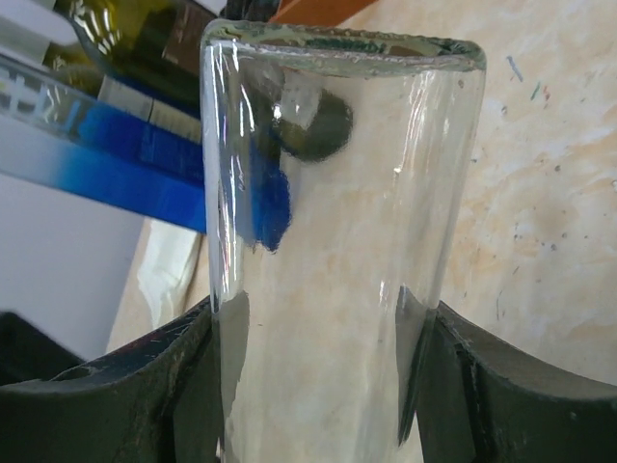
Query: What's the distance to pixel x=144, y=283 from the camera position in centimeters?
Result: roughly 68.3 centimeters
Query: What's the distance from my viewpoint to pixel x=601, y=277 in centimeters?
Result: roughly 18.2 centimeters
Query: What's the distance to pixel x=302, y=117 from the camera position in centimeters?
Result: roughly 7.9 centimeters
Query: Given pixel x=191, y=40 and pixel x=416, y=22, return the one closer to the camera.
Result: pixel x=191, y=40
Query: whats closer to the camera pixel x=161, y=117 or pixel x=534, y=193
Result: pixel x=534, y=193
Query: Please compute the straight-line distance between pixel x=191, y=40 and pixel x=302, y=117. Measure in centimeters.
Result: roughly 25.0 centimeters
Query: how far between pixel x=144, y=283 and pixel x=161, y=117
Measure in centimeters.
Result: roughly 37.0 centimeters
